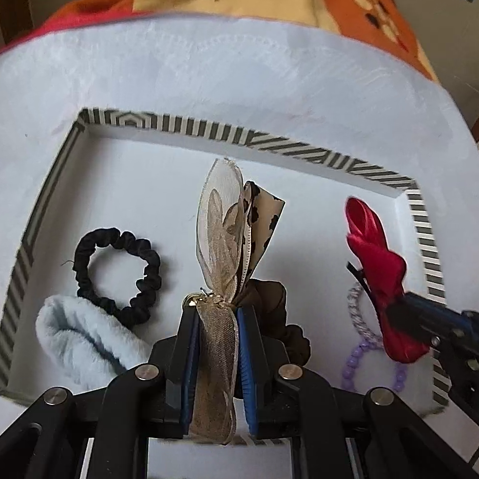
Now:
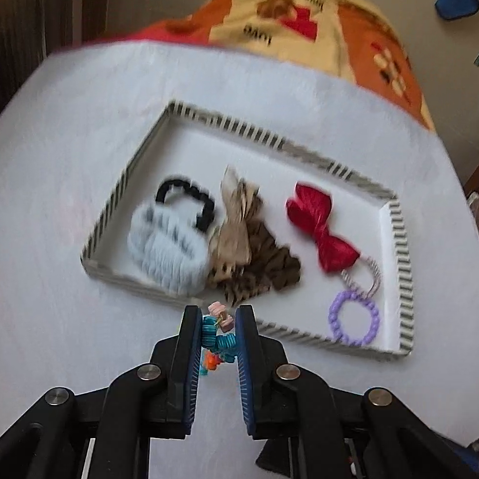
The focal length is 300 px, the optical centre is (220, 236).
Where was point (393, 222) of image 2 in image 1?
[414, 215]
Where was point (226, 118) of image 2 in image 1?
[162, 117]
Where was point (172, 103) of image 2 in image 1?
[84, 111]
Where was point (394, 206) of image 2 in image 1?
[415, 197]
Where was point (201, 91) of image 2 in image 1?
[129, 81]
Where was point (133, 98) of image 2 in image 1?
[42, 114]
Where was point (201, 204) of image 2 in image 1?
[140, 261]
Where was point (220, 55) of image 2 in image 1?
[150, 27]
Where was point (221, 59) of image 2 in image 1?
[152, 32]
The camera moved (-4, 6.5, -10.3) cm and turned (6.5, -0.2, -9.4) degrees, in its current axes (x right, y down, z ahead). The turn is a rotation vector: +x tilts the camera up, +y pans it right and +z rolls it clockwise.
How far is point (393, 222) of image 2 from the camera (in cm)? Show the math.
In image 1: (414, 215)
Lens distortion: too large to triangulate
Depth by eye ≈ 35.7 cm
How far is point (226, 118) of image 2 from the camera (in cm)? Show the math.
In image 1: (162, 117)
Lens distortion: too large to triangulate
Depth by eye ≈ 34.2 cm
